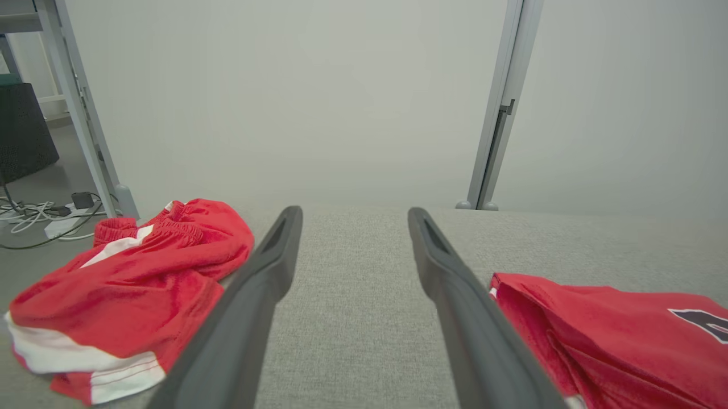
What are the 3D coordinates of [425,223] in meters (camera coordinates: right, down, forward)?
(0.021, 0.008, 0.095)

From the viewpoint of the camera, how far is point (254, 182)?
74.8cm

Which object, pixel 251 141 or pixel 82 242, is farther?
pixel 82 242

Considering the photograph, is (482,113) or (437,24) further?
(482,113)

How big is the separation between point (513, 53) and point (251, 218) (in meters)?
0.619

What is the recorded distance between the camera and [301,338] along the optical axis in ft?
0.721

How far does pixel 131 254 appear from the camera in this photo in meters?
0.266

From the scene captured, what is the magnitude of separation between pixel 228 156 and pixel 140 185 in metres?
0.302

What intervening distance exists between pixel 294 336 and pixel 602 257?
1.158ft

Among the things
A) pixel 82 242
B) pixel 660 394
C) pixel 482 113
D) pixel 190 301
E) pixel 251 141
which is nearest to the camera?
pixel 660 394

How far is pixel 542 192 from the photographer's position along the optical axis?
714mm

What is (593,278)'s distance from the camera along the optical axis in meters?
0.287

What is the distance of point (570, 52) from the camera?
22.34 inches

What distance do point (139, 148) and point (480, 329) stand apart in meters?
0.928

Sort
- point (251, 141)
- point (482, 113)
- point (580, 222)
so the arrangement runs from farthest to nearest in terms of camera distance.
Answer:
point (251, 141), point (482, 113), point (580, 222)

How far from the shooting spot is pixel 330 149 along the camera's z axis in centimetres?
69.4

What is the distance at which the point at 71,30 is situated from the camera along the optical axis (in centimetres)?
59.4

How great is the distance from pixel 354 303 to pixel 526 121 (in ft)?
2.007

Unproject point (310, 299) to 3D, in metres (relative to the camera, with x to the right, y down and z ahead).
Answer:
(-0.050, 0.092, 0.256)

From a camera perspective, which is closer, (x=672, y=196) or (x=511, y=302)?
(x=511, y=302)

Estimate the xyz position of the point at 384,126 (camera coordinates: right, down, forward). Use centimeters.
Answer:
(4.8, -17.5, 66.1)

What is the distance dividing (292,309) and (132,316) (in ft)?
0.396

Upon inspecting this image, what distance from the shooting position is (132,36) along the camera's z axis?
1.960ft
